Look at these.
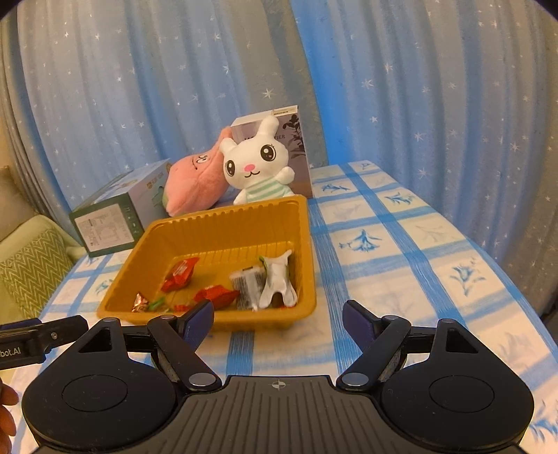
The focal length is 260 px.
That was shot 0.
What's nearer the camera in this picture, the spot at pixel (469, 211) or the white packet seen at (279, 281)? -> the white packet seen at (279, 281)
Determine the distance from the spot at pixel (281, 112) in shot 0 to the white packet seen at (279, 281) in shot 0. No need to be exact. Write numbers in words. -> thirty-three centimetres
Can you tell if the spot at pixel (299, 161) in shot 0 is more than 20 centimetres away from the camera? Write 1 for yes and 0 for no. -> 1
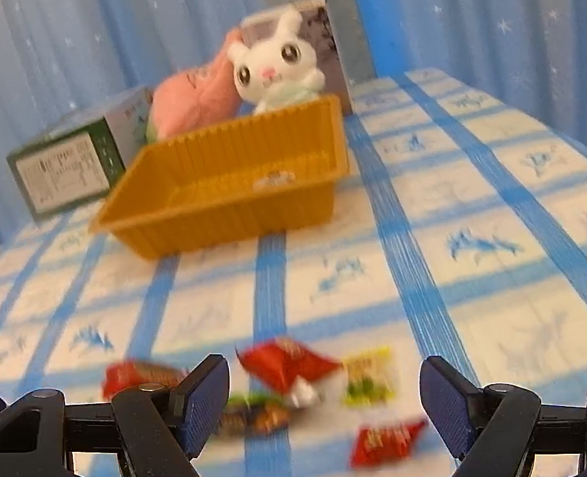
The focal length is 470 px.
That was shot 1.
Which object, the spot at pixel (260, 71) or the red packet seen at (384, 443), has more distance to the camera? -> the spot at pixel (260, 71)
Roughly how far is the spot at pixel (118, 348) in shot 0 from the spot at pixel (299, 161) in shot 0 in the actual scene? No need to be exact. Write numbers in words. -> forty-eight centimetres
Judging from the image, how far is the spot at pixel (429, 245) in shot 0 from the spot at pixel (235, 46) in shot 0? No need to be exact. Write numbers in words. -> sixty-three centimetres
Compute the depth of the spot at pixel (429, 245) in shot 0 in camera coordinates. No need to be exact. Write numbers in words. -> thirty-four centimetres
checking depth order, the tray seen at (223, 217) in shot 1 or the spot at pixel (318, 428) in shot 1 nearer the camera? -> the spot at pixel (318, 428) in shot 1
